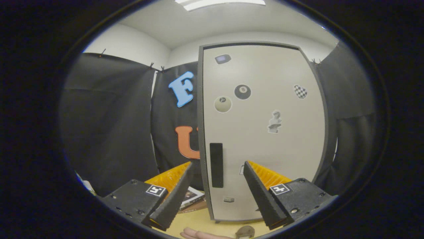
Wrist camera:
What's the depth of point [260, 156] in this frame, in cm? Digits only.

20.4

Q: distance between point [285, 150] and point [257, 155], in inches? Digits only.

2.7

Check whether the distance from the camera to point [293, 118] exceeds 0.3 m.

no

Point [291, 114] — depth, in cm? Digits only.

19.1

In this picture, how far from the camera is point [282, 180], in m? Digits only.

0.071

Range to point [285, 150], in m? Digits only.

0.190

